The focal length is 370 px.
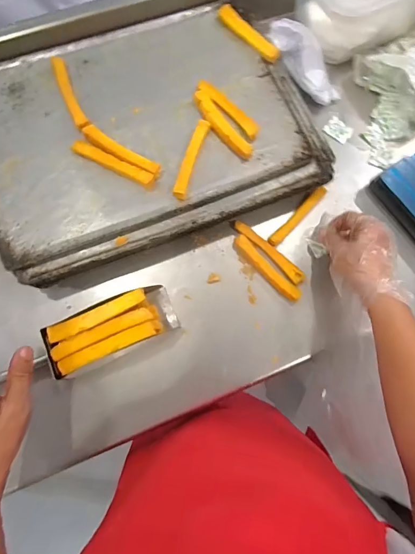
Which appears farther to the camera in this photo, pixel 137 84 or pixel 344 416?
pixel 344 416

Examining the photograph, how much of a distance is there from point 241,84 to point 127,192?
9.86 inches

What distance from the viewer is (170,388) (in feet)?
1.81

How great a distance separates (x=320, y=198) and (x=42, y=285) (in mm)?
425

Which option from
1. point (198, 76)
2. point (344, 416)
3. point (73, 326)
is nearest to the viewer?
point (73, 326)

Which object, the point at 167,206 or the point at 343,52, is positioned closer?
the point at 167,206

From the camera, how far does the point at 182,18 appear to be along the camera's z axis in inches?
22.49

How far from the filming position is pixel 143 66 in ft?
1.83

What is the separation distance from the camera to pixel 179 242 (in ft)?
1.86

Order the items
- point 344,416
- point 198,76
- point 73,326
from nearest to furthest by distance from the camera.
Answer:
point 73,326
point 198,76
point 344,416

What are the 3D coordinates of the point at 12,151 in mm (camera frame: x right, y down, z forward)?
(-283, -187, 540)

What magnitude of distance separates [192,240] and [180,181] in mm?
98

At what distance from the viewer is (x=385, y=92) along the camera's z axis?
0.59 m

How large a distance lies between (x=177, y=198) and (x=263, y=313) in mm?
210

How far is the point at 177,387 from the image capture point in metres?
0.55

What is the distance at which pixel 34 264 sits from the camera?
0.50 m

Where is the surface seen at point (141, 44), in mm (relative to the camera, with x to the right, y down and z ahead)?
(-105, -375, 560)

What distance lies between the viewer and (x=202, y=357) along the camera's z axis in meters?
0.56

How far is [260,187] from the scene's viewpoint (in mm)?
520

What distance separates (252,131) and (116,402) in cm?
43.1

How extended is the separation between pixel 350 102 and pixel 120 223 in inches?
17.32

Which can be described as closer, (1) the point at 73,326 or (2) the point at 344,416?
(1) the point at 73,326

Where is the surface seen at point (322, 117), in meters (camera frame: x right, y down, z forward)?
(0.200, -0.280, 0.603)
